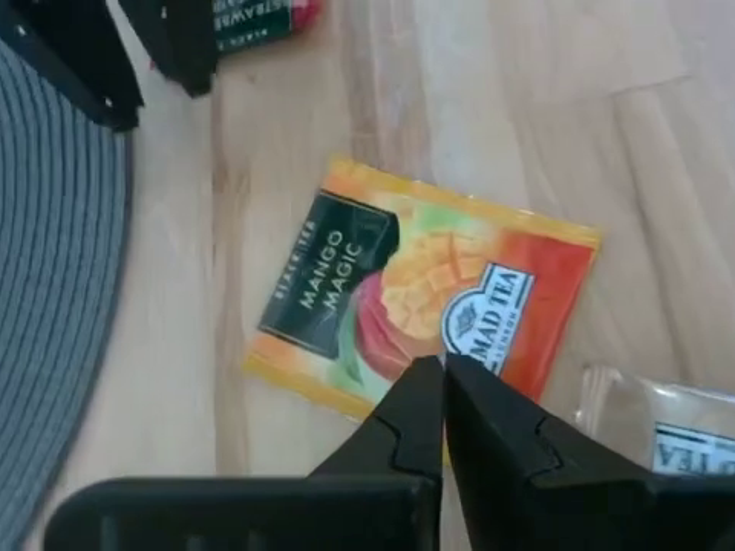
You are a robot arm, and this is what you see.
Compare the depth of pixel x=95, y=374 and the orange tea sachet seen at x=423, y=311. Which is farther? The more distant is pixel x=95, y=374.
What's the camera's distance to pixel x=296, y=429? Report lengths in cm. 13.1 cm or so.
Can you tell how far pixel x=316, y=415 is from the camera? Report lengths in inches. Looks like 5.1 in.
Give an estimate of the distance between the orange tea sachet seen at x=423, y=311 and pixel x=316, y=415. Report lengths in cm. 3.9 cm or so.
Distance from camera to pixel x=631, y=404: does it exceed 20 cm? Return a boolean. False
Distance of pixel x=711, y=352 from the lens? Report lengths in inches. Its depth is about 4.2 in.
